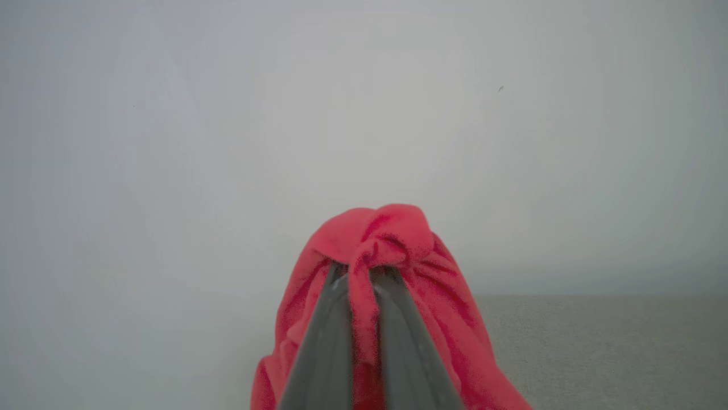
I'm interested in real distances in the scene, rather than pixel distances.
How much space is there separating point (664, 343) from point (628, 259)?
0.18m

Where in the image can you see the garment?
(398,239)

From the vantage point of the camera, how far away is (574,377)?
1.229 ft

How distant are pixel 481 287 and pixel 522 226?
186 millimetres

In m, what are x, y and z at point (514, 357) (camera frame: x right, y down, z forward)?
(0.233, 0.243, 0.417)

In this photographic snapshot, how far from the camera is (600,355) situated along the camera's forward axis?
39.3cm

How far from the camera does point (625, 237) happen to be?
50.2 cm

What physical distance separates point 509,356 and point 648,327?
0.23 m

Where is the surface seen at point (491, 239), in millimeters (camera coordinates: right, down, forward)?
(274, 88, 586)

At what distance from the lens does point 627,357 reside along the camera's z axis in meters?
0.38

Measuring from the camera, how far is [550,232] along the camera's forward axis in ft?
1.77

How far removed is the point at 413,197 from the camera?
1.926 ft

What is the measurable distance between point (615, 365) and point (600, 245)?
0.23 m

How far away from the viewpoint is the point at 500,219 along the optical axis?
21.99 inches

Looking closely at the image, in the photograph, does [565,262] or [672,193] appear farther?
[565,262]

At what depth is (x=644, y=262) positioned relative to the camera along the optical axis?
1.687 feet
